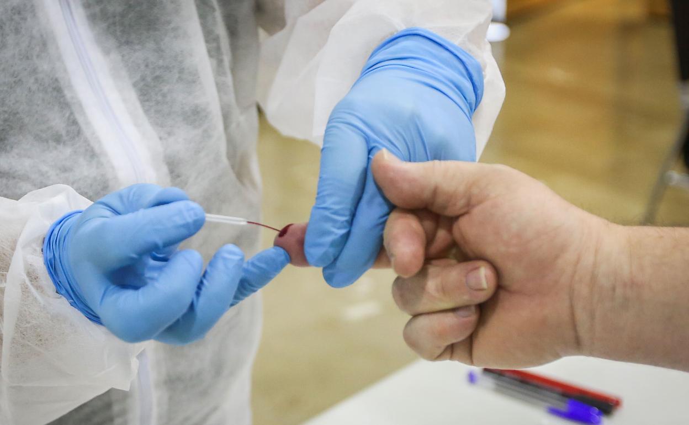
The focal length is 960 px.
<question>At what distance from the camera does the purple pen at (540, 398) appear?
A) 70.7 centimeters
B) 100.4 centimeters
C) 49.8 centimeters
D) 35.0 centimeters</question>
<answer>A) 70.7 centimeters</answer>
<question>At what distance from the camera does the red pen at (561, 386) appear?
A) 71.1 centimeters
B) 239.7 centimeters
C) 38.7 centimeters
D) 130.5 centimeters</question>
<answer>A) 71.1 centimeters</answer>
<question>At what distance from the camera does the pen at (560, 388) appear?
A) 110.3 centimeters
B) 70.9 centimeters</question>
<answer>B) 70.9 centimeters</answer>
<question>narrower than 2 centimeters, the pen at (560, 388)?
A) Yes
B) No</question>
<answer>A) Yes</answer>
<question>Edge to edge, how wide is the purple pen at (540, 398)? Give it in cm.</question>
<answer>1.1 centimeters</answer>
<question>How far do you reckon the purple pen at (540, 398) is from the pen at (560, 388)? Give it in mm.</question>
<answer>17 millimeters</answer>
